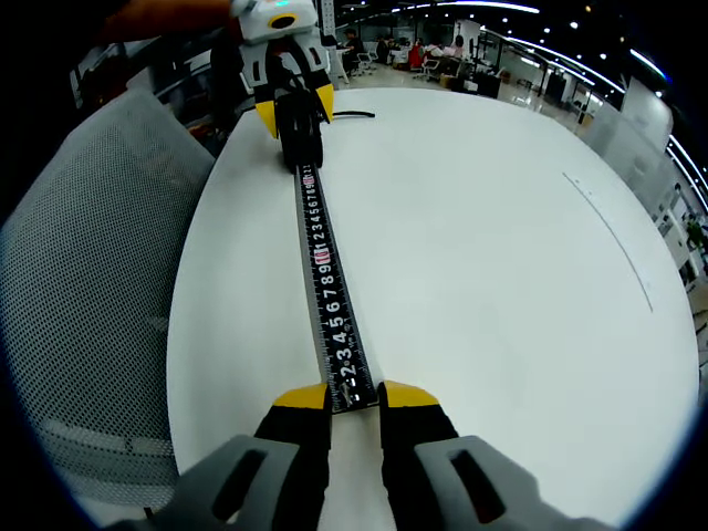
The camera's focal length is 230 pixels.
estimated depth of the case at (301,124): 0.201 m
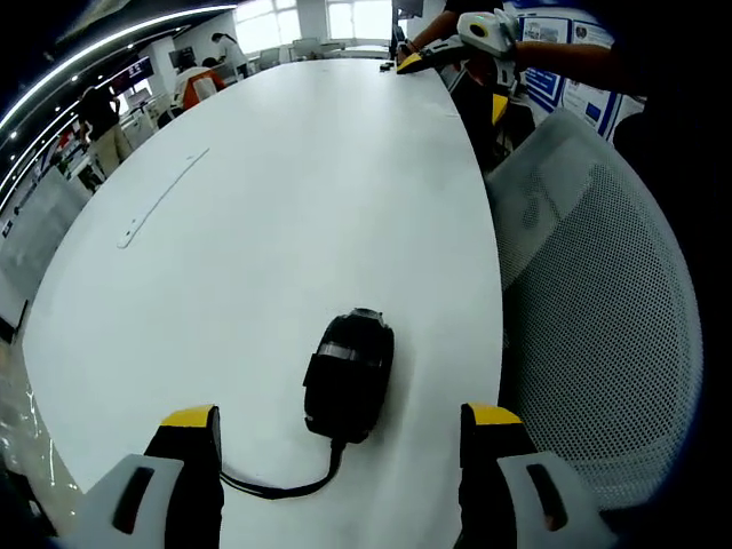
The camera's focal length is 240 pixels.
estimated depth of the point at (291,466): 0.162 m
